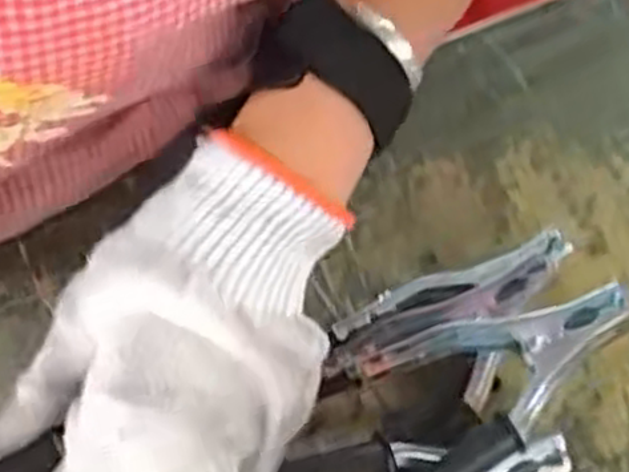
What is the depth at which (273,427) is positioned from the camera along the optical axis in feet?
1.05

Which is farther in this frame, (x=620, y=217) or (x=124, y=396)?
(x=620, y=217)

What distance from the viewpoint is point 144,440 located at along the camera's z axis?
0.29 m

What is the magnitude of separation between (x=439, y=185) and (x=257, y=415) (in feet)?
0.80

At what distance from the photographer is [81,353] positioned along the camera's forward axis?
321 mm

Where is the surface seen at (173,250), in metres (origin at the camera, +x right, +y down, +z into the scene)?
(-0.045, 0.005, 0.306)

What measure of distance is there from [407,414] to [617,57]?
247 mm

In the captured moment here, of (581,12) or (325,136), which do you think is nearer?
(325,136)

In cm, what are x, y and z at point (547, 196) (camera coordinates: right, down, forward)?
(12.8, -2.2, 52.1)

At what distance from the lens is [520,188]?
522mm

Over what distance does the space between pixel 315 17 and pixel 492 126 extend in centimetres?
24.8

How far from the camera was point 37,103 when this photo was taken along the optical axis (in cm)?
27.5

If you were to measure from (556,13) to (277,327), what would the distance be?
0.34 metres

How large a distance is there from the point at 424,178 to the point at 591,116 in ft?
0.34

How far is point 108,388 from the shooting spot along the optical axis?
295 millimetres

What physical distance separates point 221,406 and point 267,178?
75 mm

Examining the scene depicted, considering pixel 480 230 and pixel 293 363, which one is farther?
pixel 480 230

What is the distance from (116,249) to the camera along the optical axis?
314mm

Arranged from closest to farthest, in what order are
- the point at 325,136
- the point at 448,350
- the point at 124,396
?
the point at 124,396, the point at 325,136, the point at 448,350

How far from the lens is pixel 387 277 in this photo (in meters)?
0.50

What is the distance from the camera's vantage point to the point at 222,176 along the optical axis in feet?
1.01

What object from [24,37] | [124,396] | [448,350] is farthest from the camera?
[448,350]

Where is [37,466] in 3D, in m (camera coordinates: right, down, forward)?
(-0.093, 0.077, 0.319)
